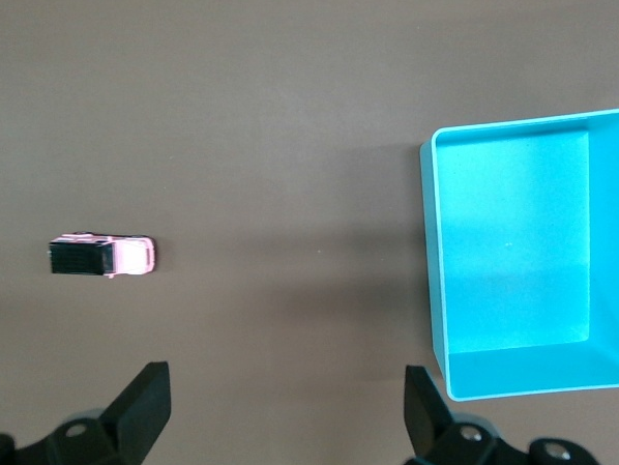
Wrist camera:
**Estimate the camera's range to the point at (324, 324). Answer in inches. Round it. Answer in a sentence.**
From the viewpoint of this photo, the point at (324, 324) is 22 in away.

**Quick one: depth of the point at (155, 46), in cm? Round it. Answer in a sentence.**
In camera coordinates, the point at (155, 46) has a depth of 52 cm.

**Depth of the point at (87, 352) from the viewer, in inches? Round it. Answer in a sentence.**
Relative to the camera, the point at (87, 352) sits at a depth of 23 in.

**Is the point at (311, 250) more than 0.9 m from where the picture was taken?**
no

